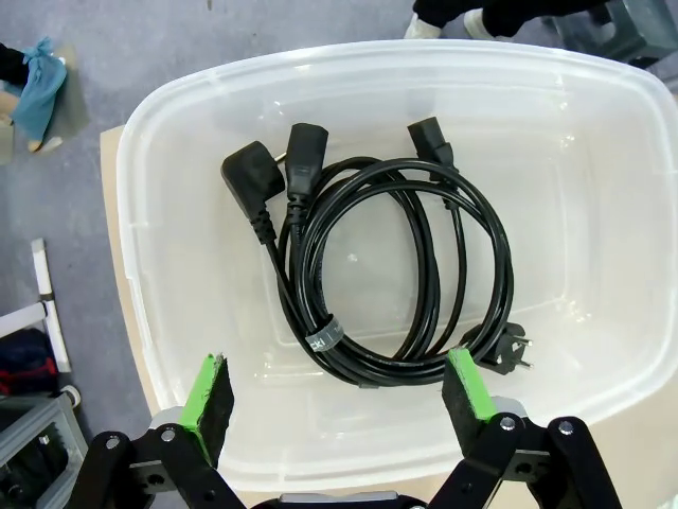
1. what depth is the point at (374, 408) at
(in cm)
23.2
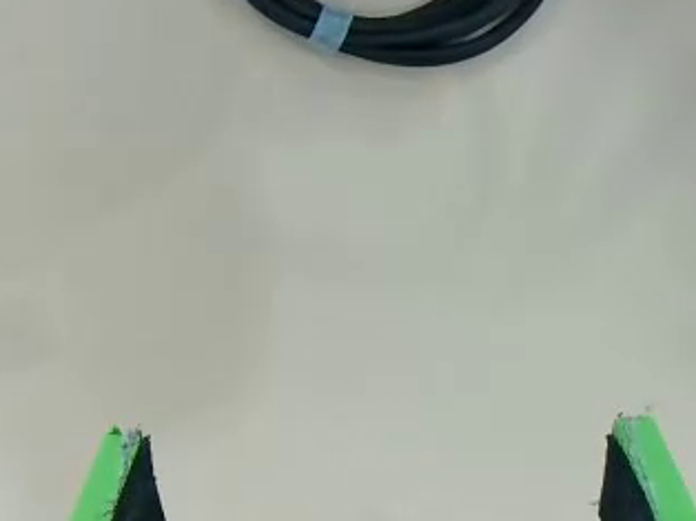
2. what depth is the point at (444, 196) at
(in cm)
29.4
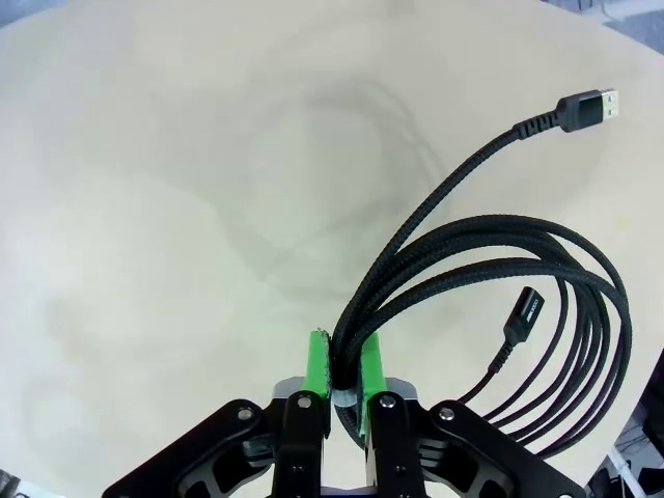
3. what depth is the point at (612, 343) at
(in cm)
28.3
